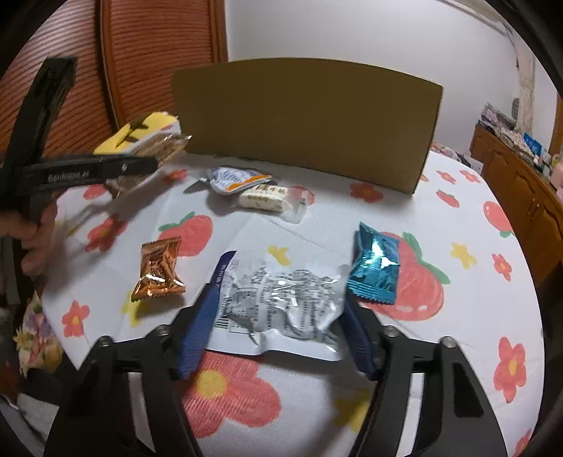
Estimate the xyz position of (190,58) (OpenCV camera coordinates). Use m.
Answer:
(-0.429, -0.873, 0.757)

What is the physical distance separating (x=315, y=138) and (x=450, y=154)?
129.0 cm

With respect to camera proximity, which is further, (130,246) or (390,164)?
(390,164)

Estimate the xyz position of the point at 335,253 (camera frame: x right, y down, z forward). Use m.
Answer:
(0.041, 0.015, 0.147)

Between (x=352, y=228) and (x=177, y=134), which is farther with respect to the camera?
(x=177, y=134)

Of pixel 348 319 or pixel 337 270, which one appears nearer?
pixel 348 319

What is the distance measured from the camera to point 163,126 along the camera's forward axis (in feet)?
1.924

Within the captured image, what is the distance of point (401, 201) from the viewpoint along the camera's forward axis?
7.45 inches

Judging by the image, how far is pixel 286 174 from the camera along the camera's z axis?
22.3 centimetres

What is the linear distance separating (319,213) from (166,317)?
0.139 metres

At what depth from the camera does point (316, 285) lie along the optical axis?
0.109 meters

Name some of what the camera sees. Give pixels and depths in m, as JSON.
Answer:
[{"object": "silver pouch", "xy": [281, 299], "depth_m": 0.105}, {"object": "teal packet", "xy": [374, 269], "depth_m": 0.120}, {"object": "orange candy", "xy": [158, 269], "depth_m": 0.119}]

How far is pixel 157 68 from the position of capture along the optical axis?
62.3cm

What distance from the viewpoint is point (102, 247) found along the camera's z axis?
15.3 cm

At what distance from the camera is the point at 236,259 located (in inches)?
5.29

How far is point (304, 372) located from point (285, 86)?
0.733ft

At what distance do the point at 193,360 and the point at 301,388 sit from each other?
5.3 cm

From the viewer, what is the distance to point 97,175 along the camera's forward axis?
109mm
